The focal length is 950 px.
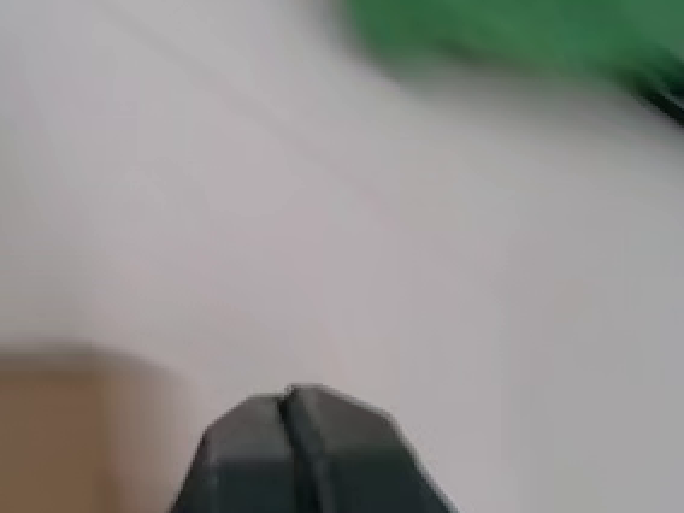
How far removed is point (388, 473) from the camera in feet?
0.238

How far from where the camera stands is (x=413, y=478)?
0.073 metres

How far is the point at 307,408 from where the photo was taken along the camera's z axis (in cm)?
8.3

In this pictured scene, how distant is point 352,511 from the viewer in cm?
6.8

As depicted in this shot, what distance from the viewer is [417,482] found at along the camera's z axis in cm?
7.2
